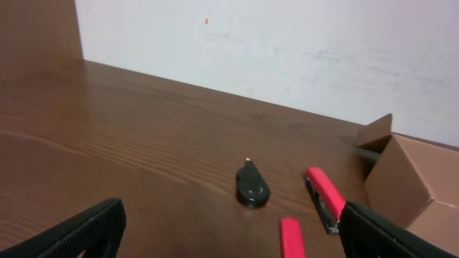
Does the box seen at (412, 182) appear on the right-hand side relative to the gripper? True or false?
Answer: True.
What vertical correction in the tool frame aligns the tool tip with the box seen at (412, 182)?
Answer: It's 105 millimeters down in the gripper's frame.
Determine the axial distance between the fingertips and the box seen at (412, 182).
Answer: 148 millimeters along the approach axis.
